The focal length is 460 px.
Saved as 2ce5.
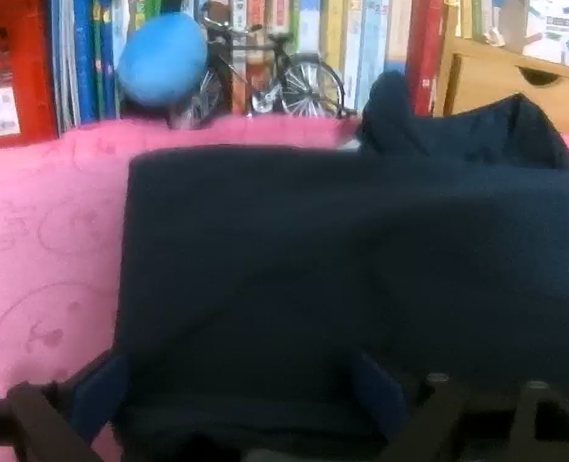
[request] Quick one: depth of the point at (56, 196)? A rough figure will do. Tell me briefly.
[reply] Somewhere near 267 millimetres.
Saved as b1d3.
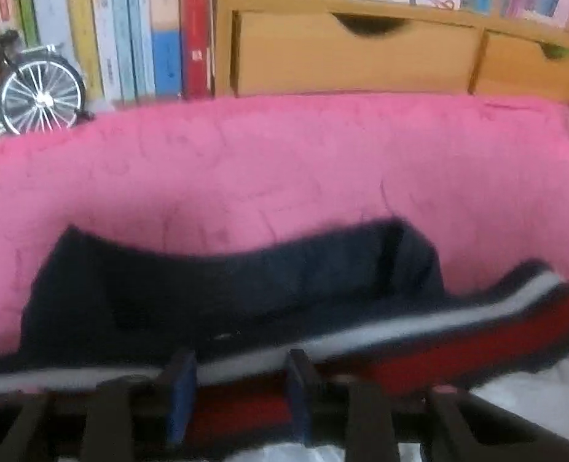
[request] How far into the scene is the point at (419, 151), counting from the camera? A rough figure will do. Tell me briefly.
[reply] The camera is 322 millimetres from the point at (419, 151).
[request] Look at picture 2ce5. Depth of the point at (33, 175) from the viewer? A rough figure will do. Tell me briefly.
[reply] Approximately 289 millimetres.
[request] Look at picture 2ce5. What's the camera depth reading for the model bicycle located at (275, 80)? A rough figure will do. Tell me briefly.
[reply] Its depth is about 394 millimetres.
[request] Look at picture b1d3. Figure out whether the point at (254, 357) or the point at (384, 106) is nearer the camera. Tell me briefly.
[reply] It's the point at (254, 357).
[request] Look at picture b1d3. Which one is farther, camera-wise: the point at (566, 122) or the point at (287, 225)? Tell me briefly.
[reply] My answer is the point at (566, 122).
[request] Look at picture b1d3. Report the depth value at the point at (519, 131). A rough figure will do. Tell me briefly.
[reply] It's about 371 millimetres away.
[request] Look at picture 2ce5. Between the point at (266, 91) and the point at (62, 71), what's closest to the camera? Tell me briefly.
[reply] Pretty sure it's the point at (62, 71).
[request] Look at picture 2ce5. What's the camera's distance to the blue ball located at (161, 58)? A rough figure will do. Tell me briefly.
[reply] Around 313 millimetres.
